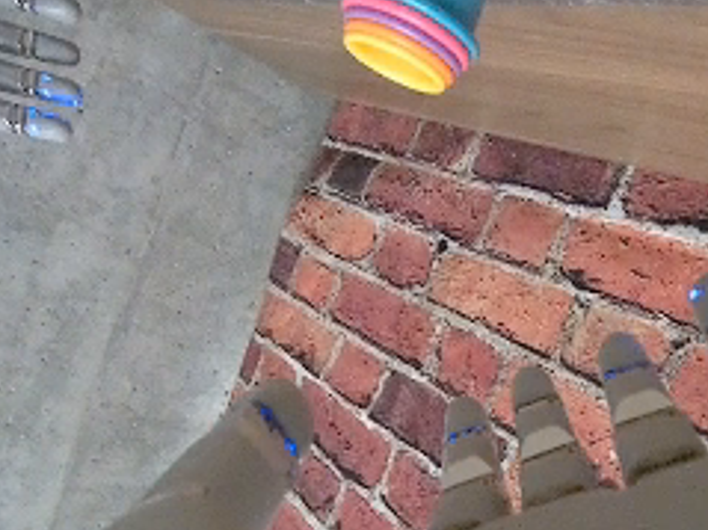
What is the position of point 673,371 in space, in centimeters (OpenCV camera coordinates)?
(25.8, 7.9, 49.8)

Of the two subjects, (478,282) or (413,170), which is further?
(413,170)

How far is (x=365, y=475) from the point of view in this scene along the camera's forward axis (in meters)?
0.73

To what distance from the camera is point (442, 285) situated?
28.40 inches

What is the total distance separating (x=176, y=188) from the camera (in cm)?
92.6

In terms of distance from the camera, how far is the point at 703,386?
47.8cm

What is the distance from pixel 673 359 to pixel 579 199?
0.17 m

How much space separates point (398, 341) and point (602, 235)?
26.6 cm

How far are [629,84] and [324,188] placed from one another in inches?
22.86

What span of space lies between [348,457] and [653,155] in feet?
1.49

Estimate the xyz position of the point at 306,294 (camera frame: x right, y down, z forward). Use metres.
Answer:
(-0.060, 0.040, 0.910)

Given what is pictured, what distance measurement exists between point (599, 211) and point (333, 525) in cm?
44.2

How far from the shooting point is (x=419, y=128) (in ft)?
2.68

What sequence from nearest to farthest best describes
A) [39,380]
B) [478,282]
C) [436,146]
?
[478,282] < [436,146] < [39,380]

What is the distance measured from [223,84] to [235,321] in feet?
1.01

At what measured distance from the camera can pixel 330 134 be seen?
96.6 cm

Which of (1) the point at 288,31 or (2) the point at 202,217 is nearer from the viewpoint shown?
(1) the point at 288,31

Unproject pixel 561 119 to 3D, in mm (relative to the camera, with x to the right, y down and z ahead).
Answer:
(176, -111, 546)

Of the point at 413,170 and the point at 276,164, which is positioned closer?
the point at 413,170

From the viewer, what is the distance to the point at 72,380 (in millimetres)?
909

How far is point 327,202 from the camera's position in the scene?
0.92m

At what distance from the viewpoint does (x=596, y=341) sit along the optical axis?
0.56 meters

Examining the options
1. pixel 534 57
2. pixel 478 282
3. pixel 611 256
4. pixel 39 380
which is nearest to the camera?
pixel 534 57
